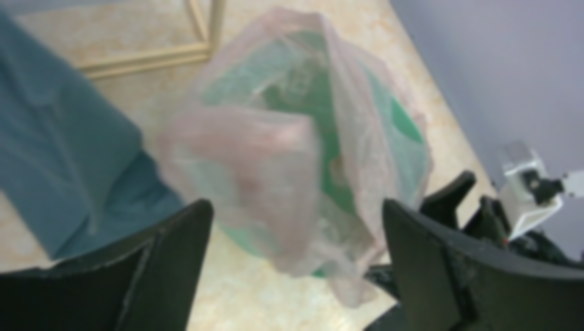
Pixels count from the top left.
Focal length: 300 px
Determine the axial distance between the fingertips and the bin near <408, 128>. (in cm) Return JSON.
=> {"estimate_cm": 15.6}
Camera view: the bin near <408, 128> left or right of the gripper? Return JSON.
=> {"estimate": "right"}
